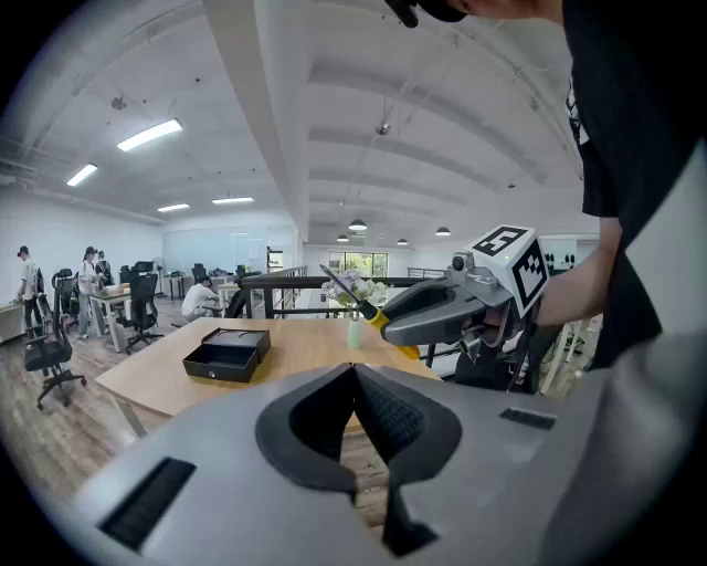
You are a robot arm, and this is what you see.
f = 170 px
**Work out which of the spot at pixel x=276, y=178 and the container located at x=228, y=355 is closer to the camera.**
The nearer one is the container located at x=228, y=355.

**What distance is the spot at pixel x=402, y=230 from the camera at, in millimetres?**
Depth: 6939 mm.

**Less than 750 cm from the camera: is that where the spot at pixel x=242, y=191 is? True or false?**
True

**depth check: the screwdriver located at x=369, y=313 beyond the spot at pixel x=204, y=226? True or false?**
False

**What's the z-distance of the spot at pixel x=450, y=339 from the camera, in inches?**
I'd say 5.7 in.

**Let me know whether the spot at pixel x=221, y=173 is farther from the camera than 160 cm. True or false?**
True

